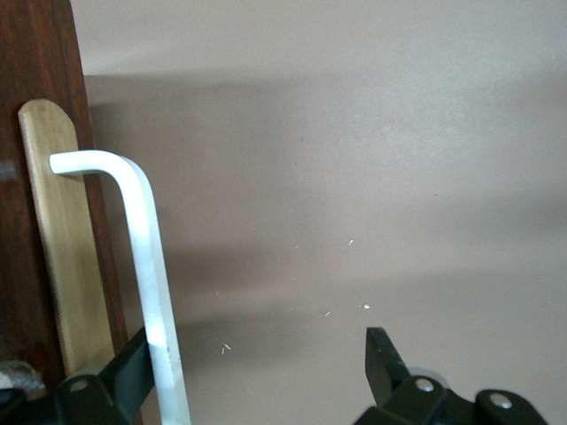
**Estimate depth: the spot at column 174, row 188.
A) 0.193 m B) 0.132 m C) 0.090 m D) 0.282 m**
D

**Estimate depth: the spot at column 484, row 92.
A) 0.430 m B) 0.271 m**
B

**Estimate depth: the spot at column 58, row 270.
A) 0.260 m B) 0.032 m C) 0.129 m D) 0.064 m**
C

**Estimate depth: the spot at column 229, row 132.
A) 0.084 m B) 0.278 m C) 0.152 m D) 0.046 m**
B

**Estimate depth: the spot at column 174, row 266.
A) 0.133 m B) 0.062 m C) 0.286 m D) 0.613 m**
C

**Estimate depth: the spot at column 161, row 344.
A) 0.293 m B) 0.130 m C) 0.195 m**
B

